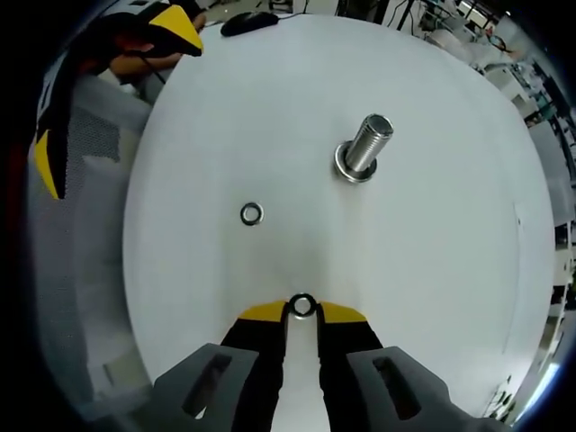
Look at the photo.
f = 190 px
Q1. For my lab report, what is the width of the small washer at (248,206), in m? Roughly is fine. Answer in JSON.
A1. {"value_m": 0.02}

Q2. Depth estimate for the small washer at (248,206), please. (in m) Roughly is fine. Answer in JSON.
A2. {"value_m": 0.15}

